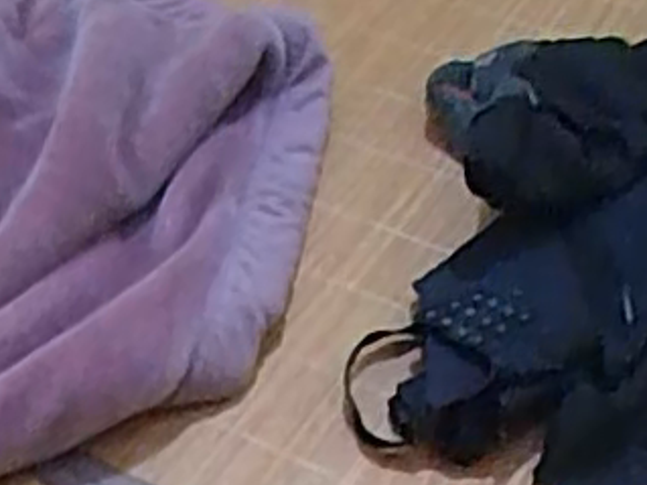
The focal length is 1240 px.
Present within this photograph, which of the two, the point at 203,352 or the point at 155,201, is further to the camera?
the point at 155,201

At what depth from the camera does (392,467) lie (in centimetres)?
64.9

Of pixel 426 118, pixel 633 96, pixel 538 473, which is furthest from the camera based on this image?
pixel 426 118

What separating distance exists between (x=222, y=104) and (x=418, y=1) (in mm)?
240

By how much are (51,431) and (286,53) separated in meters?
0.323

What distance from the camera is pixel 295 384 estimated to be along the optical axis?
2.289ft

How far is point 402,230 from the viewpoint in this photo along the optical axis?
0.792m

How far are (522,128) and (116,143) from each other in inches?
9.99

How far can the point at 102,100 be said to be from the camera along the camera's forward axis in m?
0.807

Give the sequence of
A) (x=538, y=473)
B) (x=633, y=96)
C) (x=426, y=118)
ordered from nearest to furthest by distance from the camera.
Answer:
1. (x=538, y=473)
2. (x=633, y=96)
3. (x=426, y=118)

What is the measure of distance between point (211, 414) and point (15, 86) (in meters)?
0.295

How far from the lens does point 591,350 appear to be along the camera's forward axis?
2.138 ft

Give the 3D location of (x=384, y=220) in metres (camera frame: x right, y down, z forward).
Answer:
(0.039, -0.014, 0.803)

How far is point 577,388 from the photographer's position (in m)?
0.644

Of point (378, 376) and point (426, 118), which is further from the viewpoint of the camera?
point (426, 118)

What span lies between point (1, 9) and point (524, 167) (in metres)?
0.446

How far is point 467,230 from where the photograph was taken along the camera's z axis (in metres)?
0.771

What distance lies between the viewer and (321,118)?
2.781ft

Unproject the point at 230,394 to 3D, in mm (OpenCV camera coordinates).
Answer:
(-51, 84, 689)

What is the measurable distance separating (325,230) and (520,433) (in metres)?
0.216

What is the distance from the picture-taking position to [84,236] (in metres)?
0.732

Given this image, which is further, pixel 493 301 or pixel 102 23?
pixel 102 23

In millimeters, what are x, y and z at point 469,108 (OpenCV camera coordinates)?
(95, -87, 803)
